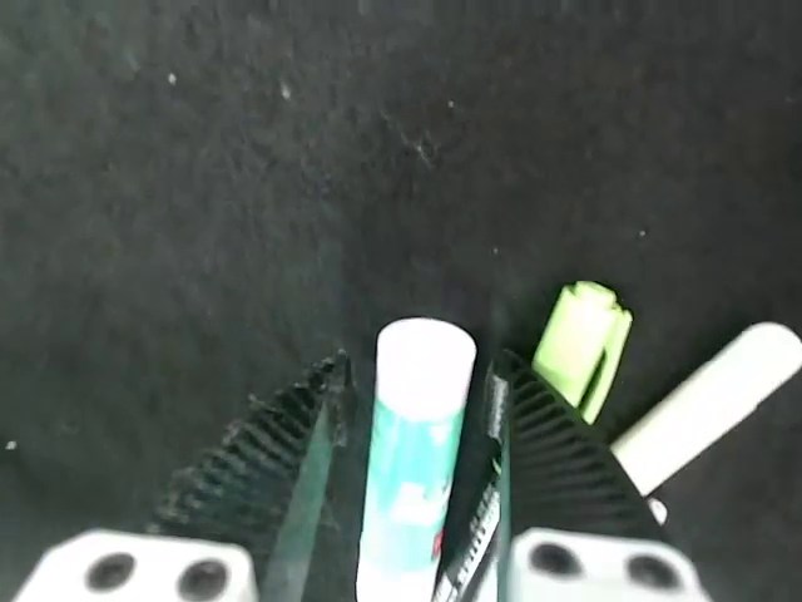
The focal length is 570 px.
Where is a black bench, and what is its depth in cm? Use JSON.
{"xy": [251, 151], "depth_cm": 10.7}
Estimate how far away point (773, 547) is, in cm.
15.5
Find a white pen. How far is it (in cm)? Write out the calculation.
Location: (708, 401)
Endpoints: (688, 376), (731, 428)
Span in the image = sqrt((731 - 688)^2 + (428 - 376)^2) = 67 px
Physical span ≈ 1.5 cm
Distance = focal length * physical span / span in the image = 570 * 1.5 / 67 = 12.8 cm
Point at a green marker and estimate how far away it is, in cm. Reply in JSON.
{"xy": [584, 332], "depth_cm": 11.8}
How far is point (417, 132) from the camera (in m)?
0.104
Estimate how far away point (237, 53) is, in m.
0.099
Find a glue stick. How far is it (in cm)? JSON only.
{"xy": [404, 477], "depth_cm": 12.9}
